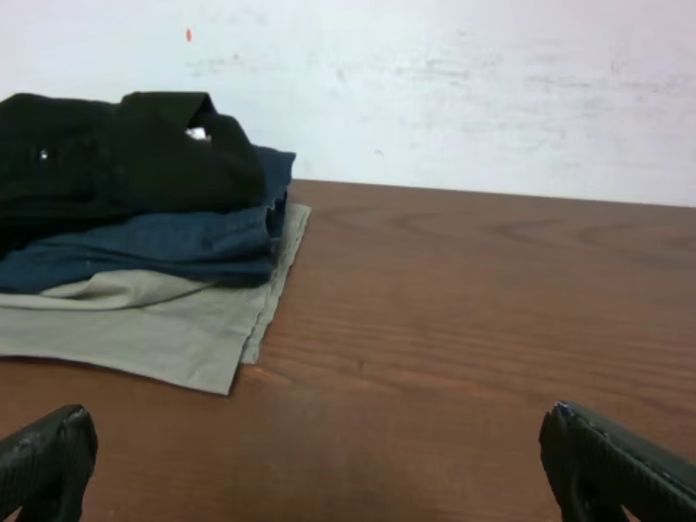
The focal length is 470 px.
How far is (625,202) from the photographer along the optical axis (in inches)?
24.39

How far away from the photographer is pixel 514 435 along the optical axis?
0.295 m

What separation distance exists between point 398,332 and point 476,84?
329 millimetres

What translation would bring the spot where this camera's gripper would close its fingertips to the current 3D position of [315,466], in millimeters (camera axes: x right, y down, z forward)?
(-12, 82, 169)

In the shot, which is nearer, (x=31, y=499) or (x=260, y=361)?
(x=31, y=499)

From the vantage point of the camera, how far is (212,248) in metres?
0.342

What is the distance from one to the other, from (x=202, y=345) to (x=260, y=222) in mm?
97

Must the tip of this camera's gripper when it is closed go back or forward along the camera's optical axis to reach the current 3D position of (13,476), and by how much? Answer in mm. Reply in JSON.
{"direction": "back", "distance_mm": 27}

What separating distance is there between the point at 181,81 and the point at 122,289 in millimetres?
329

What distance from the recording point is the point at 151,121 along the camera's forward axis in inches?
14.62

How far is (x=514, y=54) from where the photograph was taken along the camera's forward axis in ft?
1.724

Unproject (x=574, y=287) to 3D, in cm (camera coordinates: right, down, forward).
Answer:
(20.7, 2.5, 44.2)

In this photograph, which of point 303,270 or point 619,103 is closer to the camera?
point 303,270

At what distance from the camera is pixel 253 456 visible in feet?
0.872

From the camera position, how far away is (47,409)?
0.279 metres

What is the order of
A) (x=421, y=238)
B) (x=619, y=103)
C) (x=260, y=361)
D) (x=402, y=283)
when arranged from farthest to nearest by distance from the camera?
(x=619, y=103), (x=421, y=238), (x=402, y=283), (x=260, y=361)

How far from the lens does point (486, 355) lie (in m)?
0.354

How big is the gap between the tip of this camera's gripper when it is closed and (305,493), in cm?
18.1

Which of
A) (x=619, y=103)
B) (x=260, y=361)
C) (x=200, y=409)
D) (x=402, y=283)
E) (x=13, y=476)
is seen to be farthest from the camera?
(x=619, y=103)

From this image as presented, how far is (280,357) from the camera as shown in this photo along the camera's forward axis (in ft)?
1.101

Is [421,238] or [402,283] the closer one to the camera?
[402,283]

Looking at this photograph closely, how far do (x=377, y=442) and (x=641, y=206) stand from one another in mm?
514

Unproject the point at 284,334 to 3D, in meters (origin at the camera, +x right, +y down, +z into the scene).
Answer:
(-0.048, 0.055, 0.355)

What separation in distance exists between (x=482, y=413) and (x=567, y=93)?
409mm

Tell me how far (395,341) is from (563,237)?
273 mm

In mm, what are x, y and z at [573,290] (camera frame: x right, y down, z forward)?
(203, 27, 437)

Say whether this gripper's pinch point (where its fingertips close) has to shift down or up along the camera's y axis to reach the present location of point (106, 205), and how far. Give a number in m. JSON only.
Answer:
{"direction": "up", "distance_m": 0.076}
